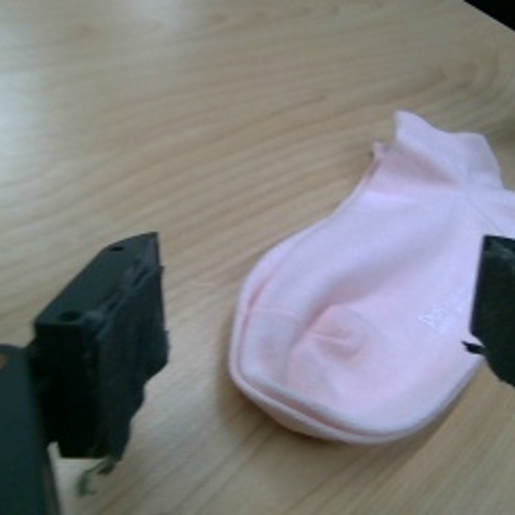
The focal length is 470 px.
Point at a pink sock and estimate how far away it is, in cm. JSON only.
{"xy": [352, 363], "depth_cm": 14.5}
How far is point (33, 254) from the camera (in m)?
0.14
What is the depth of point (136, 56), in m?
0.23
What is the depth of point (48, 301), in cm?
13.5
